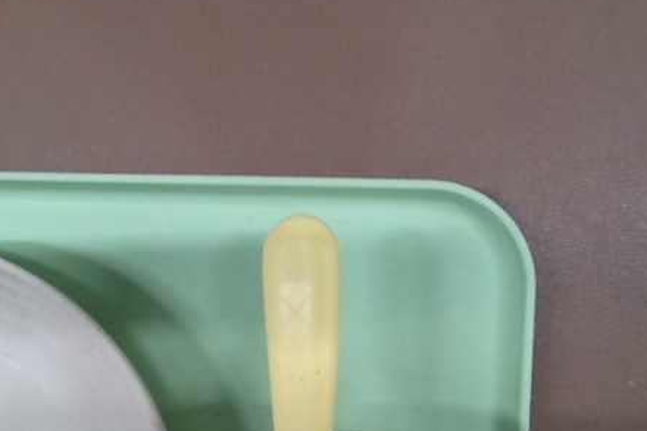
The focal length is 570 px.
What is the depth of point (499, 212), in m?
0.19
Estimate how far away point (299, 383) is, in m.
0.14
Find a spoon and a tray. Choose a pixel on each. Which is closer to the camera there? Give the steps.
Spoon: at (300, 252), depth ~ 13.3 cm
Tray: at (156, 255), depth ~ 21.0 cm
Compare the depths: 13.3 < 21.0
Closer to the camera: spoon
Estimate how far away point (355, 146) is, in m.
0.20
